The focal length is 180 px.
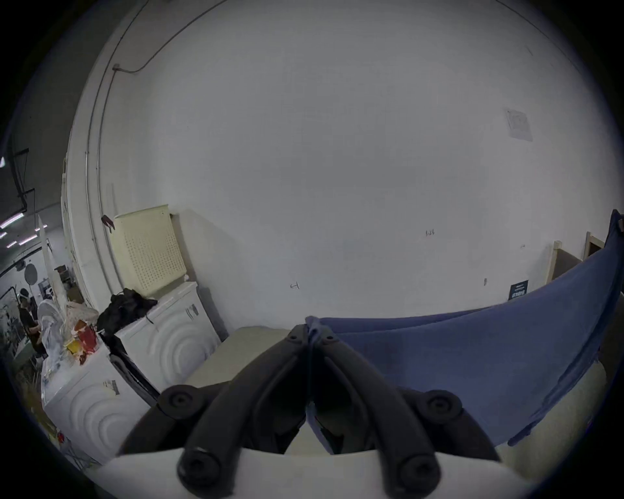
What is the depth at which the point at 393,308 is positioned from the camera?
79.8 cm

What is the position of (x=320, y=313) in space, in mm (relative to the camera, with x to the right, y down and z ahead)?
(39, 323, 905)

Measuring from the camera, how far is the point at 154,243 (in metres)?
0.770

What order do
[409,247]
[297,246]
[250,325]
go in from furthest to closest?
[250,325] > [297,246] > [409,247]

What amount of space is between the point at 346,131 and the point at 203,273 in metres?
1.125

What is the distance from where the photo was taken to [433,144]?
55.3 cm

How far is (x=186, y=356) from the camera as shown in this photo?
2.443ft

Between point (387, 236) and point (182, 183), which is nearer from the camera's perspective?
point (387, 236)

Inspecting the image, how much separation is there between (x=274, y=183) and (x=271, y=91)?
1.486ft

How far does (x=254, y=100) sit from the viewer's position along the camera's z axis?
64.9cm

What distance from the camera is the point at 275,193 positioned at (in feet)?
2.539

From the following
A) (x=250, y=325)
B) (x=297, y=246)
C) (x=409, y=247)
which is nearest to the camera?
(x=409, y=247)

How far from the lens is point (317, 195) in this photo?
2.412ft

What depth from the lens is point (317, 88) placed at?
1.907ft

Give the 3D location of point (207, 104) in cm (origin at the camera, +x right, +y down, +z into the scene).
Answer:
(-57.8, -80.4, 69.2)

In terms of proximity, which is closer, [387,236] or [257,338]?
[387,236]

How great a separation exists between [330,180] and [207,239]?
0.759m

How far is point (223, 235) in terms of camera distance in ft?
3.004

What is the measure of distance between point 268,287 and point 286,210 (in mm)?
414

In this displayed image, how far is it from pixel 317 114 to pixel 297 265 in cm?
67.3

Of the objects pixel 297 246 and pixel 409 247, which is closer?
pixel 409 247

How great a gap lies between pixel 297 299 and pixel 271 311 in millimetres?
198

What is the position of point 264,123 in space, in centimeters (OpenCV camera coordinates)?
(-21.5, -56.6, 68.1)
